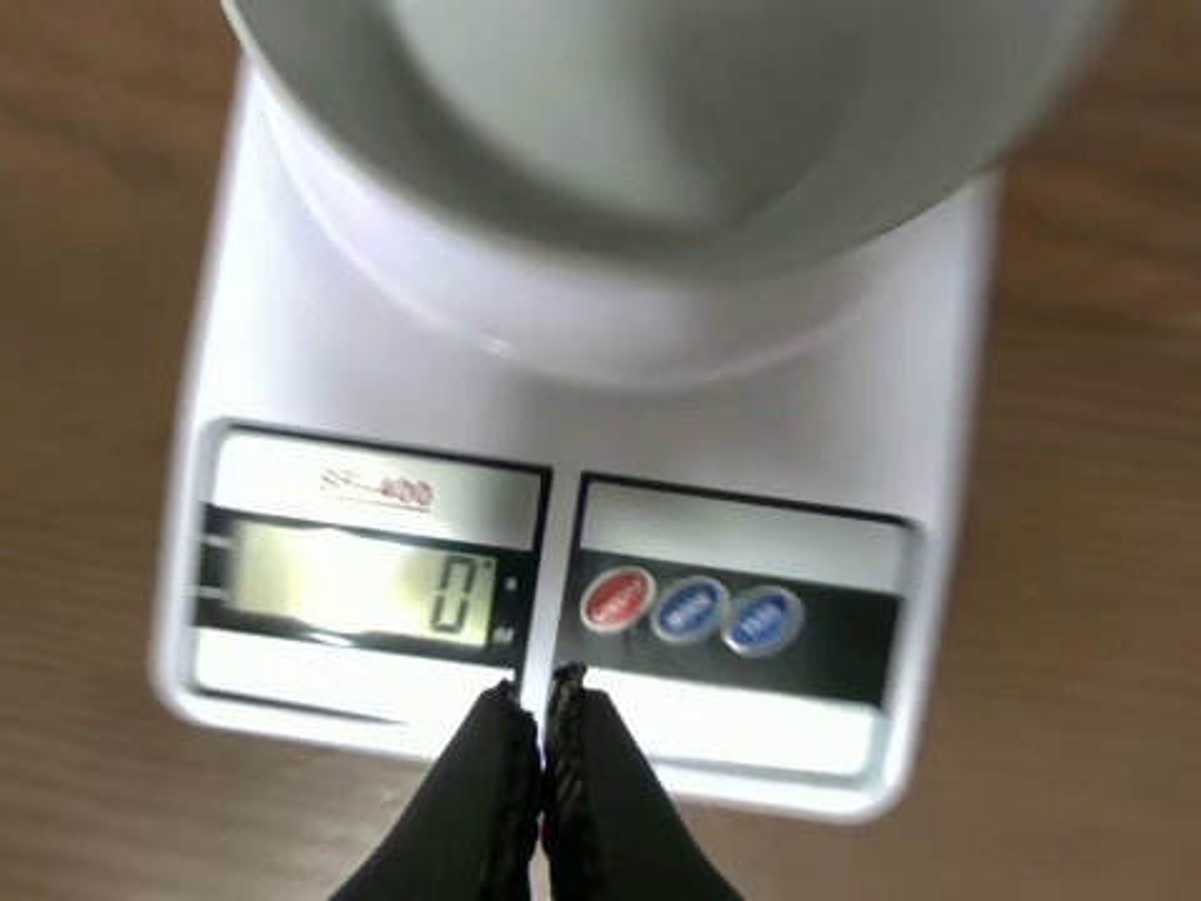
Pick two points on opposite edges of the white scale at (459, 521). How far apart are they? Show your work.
Actual size ≈ 15.5 cm
Edge pixels: (184, 397), (957, 507)
Apparent size = sqrt((957 - 184)^2 + (507 - 397)^2) = 781 px
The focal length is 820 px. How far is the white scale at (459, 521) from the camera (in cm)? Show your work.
Distance = focal length * actual size / apparent size = 820 * 15.5 / 781 = 16.3 cm
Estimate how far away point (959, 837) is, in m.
0.176
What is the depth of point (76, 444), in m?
0.181
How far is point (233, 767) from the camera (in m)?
0.176
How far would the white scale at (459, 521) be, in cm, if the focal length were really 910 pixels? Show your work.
Distance = focal length * actual size / apparent size = 910 * 15.5 / 781 = 18.1 cm
